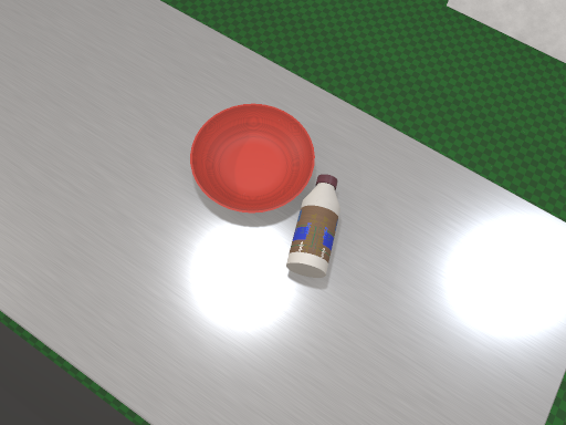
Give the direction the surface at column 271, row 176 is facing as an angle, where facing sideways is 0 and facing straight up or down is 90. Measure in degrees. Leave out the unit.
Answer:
90
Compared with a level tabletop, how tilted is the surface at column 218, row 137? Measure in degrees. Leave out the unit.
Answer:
37
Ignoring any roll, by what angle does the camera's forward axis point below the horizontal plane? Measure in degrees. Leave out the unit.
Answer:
67
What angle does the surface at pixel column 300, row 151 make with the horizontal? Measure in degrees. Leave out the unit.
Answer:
42
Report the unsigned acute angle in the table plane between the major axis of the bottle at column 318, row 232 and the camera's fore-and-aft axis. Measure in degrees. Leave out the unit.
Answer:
9
